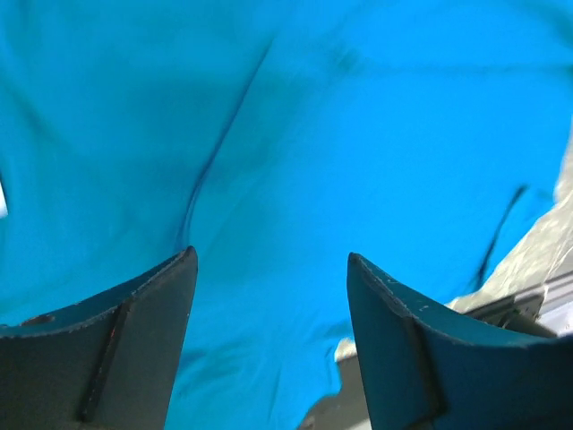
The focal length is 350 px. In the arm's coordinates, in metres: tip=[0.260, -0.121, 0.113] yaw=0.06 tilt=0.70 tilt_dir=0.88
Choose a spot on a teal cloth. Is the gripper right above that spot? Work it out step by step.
Teal cloth: pixel (277, 136)
Where the gripper would land: (197, 190)
Gap right in the picture ≈ 0.061 m
Gap up in the picture ≈ 0.030 m
Picture right, in the arm's axes = (cos(yaw), sin(yaw)) = (cos(0.06), sin(0.06)) = (0.998, 0.060)
Picture up, in the arm's axes = (-sin(yaw), cos(yaw)) = (-0.060, 0.998)
Move = gap right * picture right + gap up * picture up = 0.061 * (0.998, 0.060) + 0.030 * (-0.060, 0.998) = (0.059, 0.034) m
New position = tip + move = (0.260, -0.121) + (0.059, 0.034) = (0.319, -0.087) m
Distance to move = sqrt(0.059^2 + 0.034^2) = 0.068 m
Lined up (within 0.02 m)? 0.068 >= 0.02, so no
